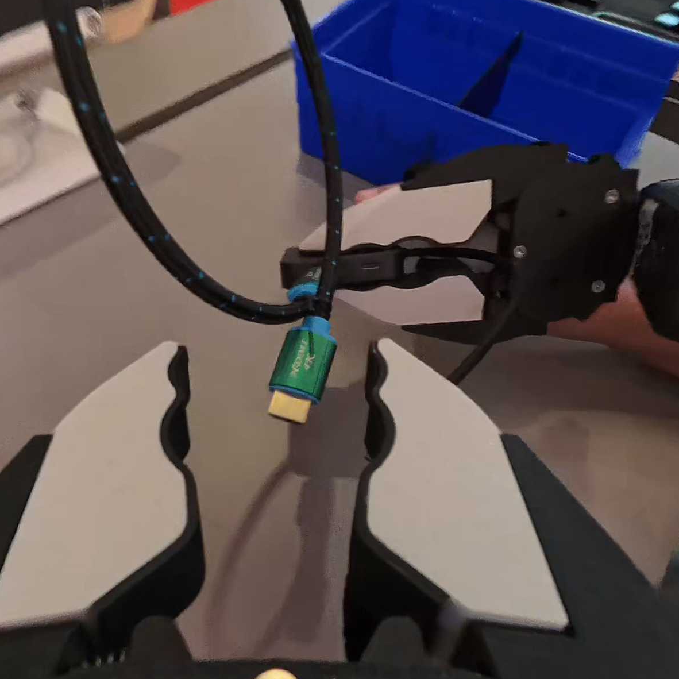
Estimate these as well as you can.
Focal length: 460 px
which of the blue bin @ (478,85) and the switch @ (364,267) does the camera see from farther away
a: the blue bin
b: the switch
a
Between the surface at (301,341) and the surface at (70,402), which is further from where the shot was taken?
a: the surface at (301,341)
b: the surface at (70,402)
b
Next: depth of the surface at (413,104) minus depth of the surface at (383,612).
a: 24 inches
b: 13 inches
b
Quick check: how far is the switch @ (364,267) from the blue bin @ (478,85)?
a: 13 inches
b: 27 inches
a
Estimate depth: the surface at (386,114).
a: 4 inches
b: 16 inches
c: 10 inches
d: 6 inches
b
